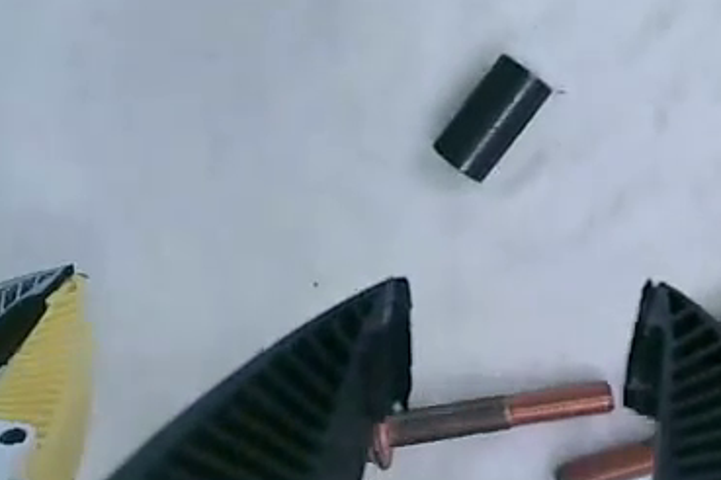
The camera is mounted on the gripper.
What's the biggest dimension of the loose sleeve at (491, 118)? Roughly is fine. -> 3 cm
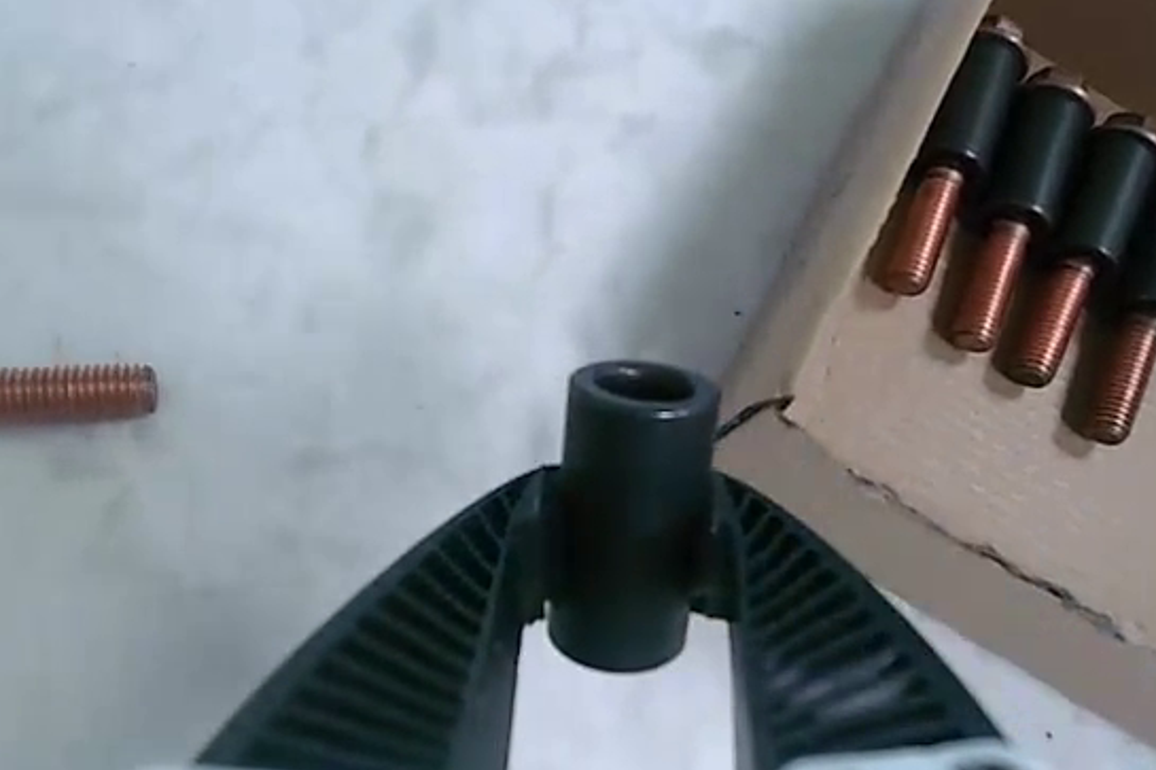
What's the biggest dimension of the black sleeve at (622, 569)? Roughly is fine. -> 4 cm
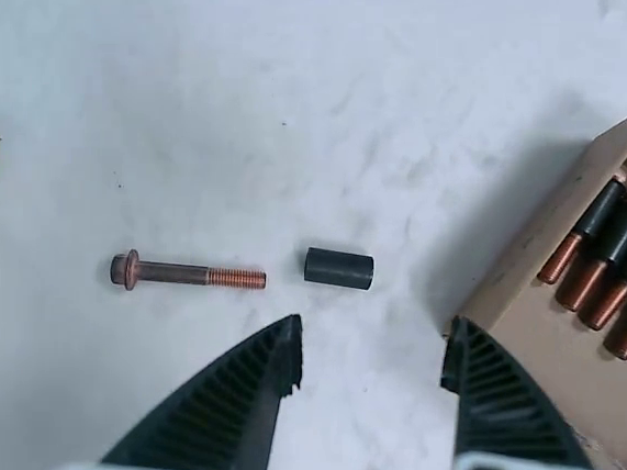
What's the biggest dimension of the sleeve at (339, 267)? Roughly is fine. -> 3 cm
